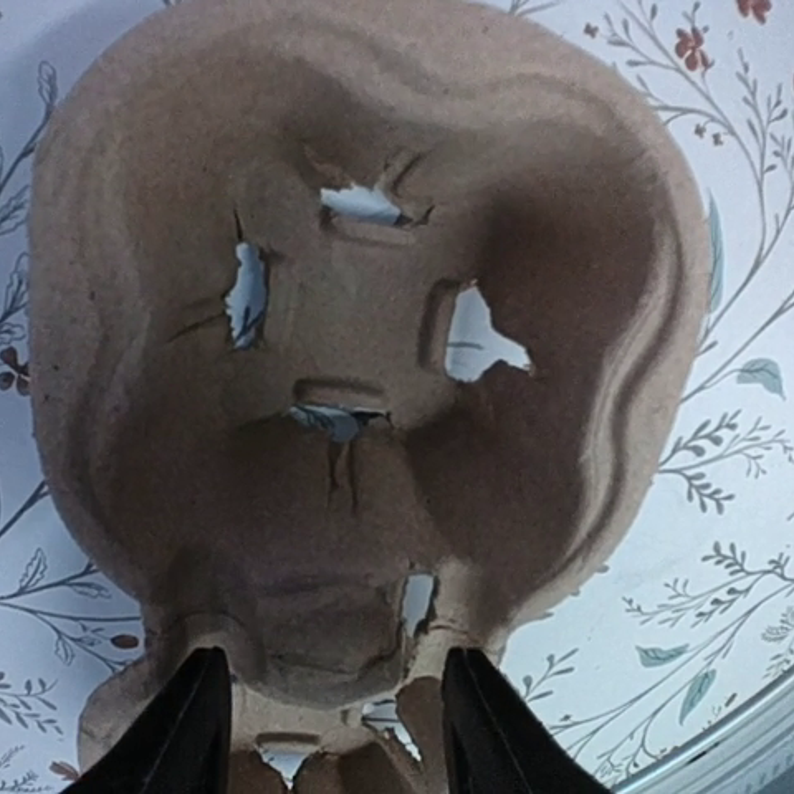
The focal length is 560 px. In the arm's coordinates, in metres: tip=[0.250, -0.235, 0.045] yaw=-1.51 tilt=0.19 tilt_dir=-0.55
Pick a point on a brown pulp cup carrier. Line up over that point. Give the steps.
Brown pulp cup carrier: pixel (265, 538)
Going straight down, the gripper lands at: (336, 663)
Error right in the image ≈ -0.012 m
Error up in the image ≈ 0.022 m
Image right, in the arm's axes = (cos(yaw), sin(yaw)) = (cos(-1.51), sin(-1.51)) = (0.061, -0.998)
Image up, in the arm's axes = (-sin(yaw), cos(yaw)) = (0.998, 0.061)
Move = error right * image right + error up * image up = -0.012 * (0.061, -0.998) + 0.022 * (0.998, 0.061) = (0.021, 0.013) m
Target = tip + move = (0.250, -0.235) + (0.021, 0.013) = (0.271, -0.222) m
Distance to move = sqrt(0.021^2 + 0.013^2) = 0.025 m
Lined up already (within 0.02 m)? 0.025 >= 0.02, so no
